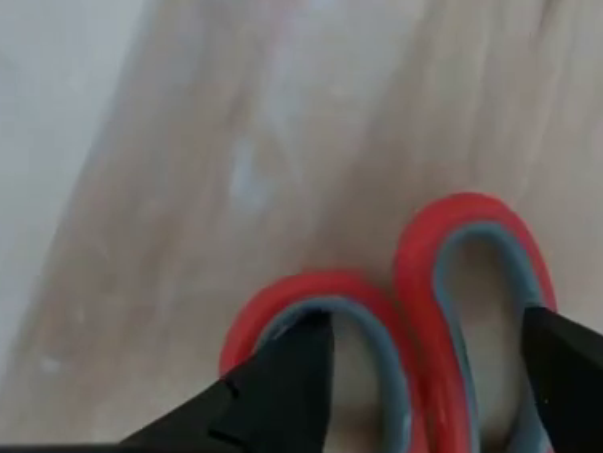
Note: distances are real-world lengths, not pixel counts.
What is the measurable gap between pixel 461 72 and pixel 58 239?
8.6cm

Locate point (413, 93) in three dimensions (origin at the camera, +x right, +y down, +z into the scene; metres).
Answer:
(0.023, -0.027, 0.103)

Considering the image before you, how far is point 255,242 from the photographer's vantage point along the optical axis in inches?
4.23

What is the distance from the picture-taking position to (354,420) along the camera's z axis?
113mm

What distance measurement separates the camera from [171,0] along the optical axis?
0.099 metres

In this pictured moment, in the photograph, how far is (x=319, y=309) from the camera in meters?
0.104

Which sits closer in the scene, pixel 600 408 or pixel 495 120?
pixel 600 408

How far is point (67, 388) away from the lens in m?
0.112

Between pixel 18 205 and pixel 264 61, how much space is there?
5.4 cm

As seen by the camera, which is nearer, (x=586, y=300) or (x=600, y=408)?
(x=600, y=408)

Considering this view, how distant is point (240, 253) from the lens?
0.353ft

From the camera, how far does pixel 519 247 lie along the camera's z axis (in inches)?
4.12

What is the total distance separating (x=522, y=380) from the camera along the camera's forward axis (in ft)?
0.373

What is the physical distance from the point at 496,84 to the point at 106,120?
7.7 centimetres

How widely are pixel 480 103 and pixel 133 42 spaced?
0.223ft

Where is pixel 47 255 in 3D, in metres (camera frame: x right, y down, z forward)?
(-0.048, 0.006, 0.107)

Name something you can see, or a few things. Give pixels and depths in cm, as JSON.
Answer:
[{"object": "red-handled scissors", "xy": [437, 344], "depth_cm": 10.3}]

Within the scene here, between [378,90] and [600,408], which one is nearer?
[600,408]
